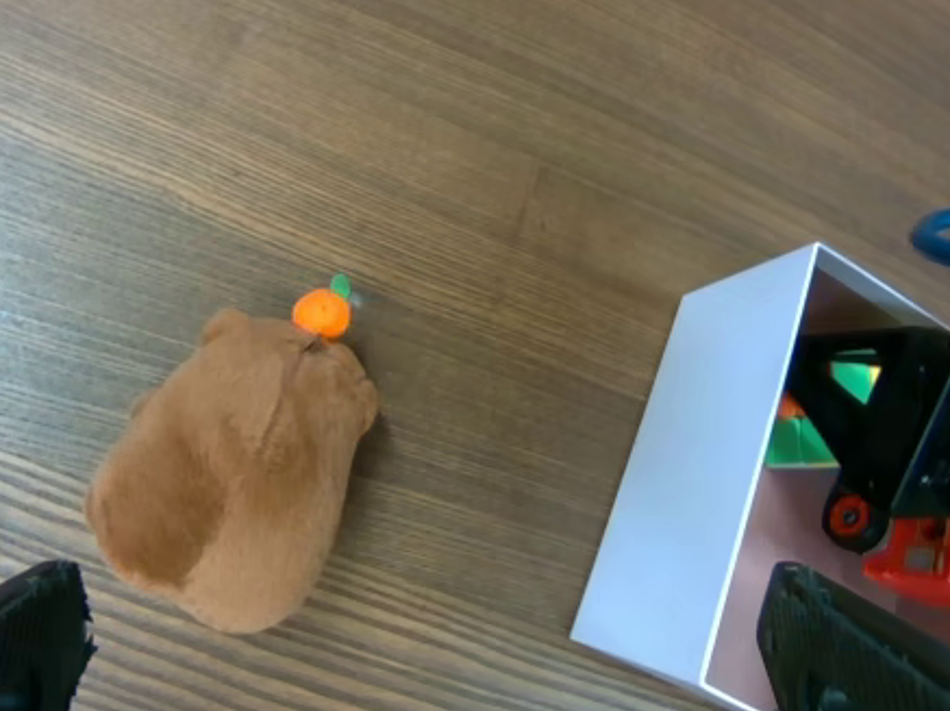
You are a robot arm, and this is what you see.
The brown plush at pixel (216, 496) lies roughly 0.139 meters from the fingertips.
